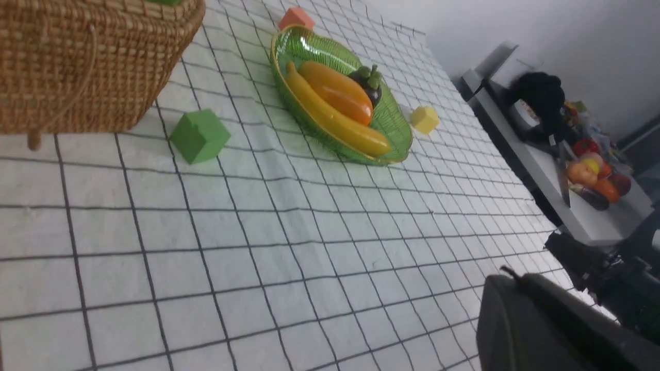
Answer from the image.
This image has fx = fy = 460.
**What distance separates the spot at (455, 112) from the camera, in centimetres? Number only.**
104.1

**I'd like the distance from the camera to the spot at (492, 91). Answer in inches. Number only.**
49.4

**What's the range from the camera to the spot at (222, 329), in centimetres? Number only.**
35.6

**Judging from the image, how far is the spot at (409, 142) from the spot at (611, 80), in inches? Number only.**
49.4

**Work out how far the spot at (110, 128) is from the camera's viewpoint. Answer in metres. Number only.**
0.396

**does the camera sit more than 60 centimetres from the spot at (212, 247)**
No

